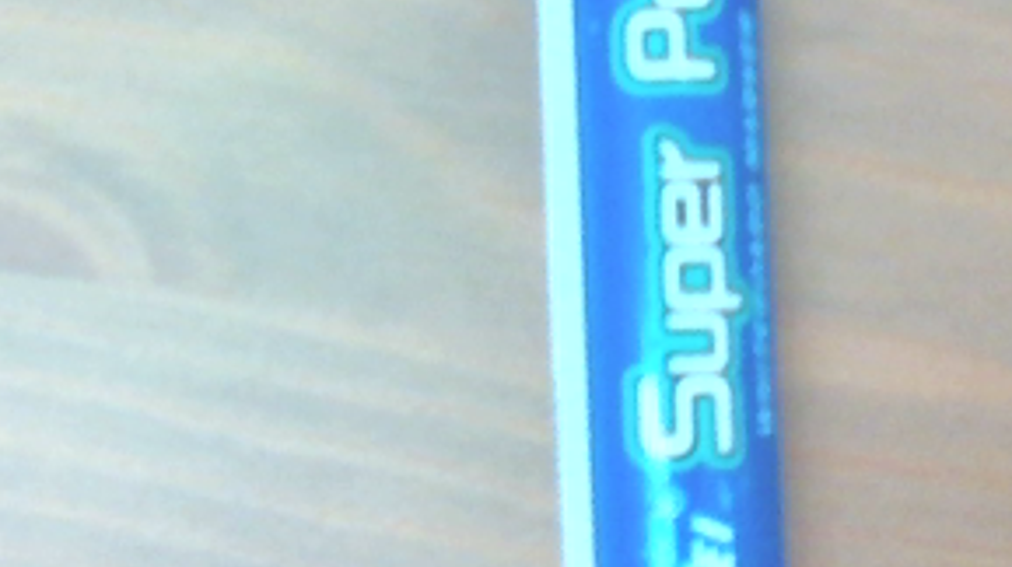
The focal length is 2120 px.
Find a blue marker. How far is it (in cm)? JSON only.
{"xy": [653, 138], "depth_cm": 16.1}
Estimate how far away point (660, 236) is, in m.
0.160
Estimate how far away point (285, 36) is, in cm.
17.7
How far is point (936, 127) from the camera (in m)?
0.172
